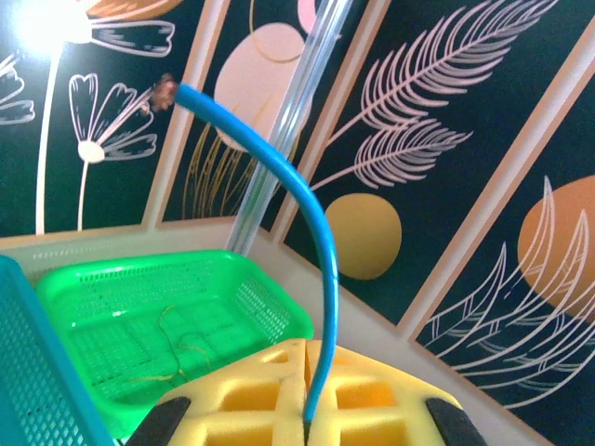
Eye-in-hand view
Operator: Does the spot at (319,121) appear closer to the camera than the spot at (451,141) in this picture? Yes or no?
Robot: no
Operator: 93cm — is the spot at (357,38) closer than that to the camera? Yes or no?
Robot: yes
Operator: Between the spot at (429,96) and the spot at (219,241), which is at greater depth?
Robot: spot at (219,241)
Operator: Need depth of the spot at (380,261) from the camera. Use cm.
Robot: 72.7
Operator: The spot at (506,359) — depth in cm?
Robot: 61.4
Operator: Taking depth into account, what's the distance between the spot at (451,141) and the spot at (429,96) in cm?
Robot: 9.1
